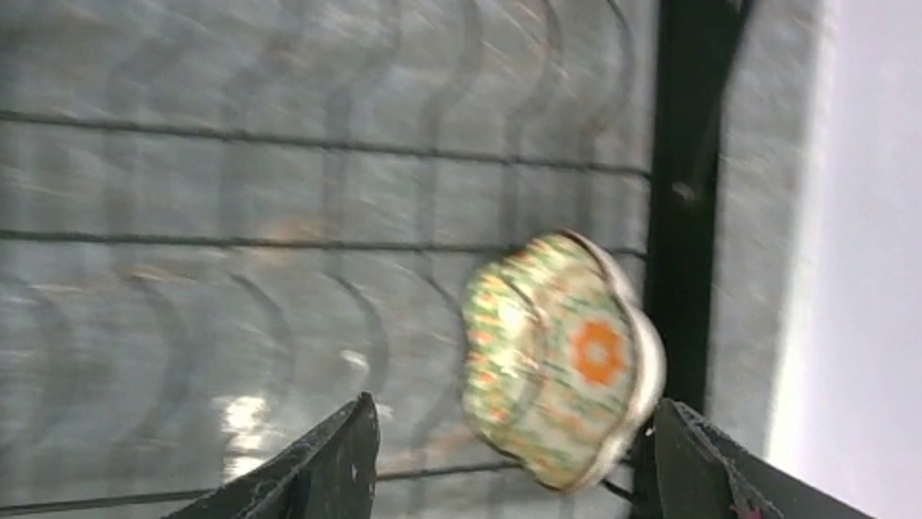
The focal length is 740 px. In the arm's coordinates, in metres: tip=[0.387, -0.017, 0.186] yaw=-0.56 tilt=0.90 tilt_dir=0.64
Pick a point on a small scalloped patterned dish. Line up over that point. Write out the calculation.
Small scalloped patterned dish: at (563, 364)
Spot straight below the gripper: (349, 349)
Error right in the picture ≈ 0.089 m
Error up in the picture ≈ -0.009 m
Picture right, in the arm's axes = (cos(yaw), sin(yaw)) = (cos(-0.56), sin(-0.56)) = (0.847, -0.531)
Picture up, in the arm's axes = (-sin(yaw), cos(yaw)) = (0.531, 0.847)
Move = error right · picture right + error up · picture up = 0.089 · (0.847, -0.531) + (-0.009) · (0.531, 0.847) = (0.071, -0.055) m
Goal = tip + move = (0.387, -0.017) + (0.071, -0.055) = (0.458, -0.072) m
Length of the move = √(0.071² + (-0.055)²) = 0.090 m
Lined up to begin with (within 0.02 m)? 0.090 ≥ 0.02, so no
